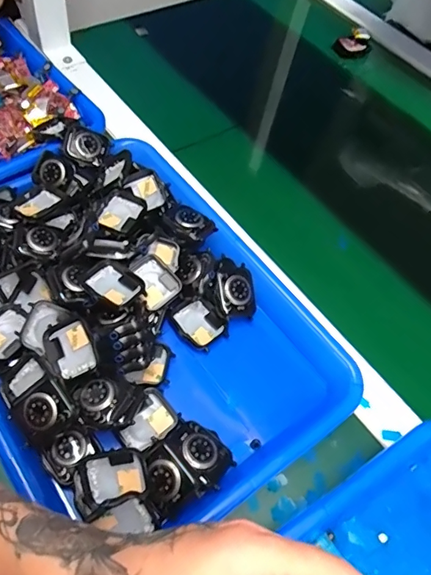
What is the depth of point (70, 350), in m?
0.34
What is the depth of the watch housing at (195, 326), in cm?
38.5
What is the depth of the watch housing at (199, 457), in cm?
32.4
